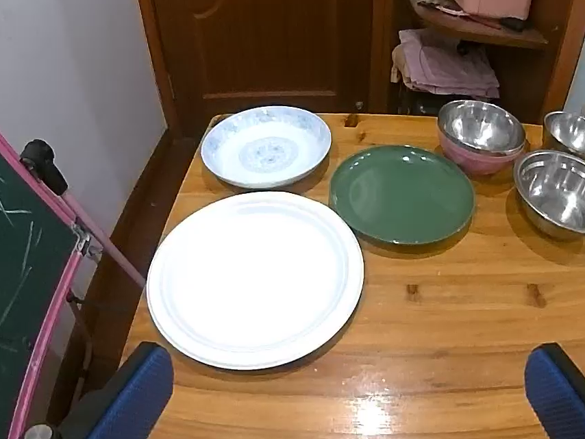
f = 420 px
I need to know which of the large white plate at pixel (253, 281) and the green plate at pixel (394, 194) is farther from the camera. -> the green plate
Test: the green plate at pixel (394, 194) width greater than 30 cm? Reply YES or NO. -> NO
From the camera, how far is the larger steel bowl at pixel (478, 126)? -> 56.2 cm
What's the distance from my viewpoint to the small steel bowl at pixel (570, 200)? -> 50.8 cm
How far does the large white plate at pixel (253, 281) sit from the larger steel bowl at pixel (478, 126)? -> 36.9 cm
